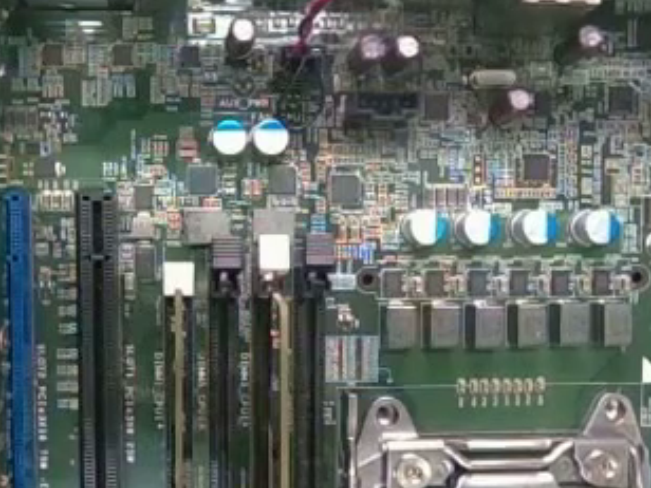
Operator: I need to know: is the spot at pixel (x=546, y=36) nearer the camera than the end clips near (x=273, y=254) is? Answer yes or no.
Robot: no
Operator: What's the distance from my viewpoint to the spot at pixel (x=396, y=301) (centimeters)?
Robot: 20.2 centimeters
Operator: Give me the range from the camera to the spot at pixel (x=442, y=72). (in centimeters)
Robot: 20.5 centimeters
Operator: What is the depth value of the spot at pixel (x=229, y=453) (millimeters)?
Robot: 195 millimeters
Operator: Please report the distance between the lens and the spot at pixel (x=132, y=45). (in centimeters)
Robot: 19.3 centimeters
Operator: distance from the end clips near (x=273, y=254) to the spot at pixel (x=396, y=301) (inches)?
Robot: 1.5 inches
